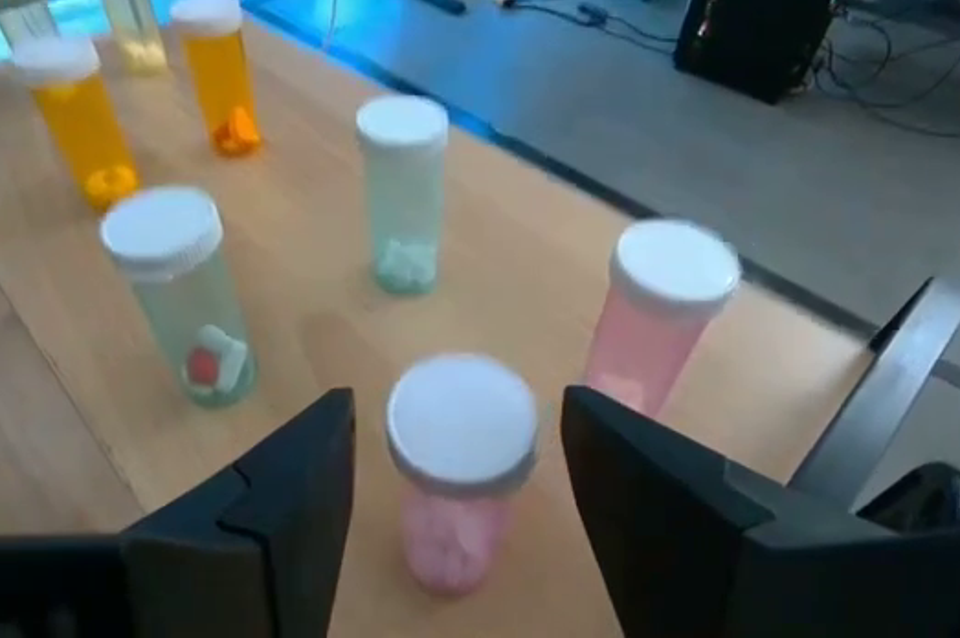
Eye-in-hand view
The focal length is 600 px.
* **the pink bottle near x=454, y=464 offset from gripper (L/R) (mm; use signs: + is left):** 4
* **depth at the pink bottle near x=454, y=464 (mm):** 96
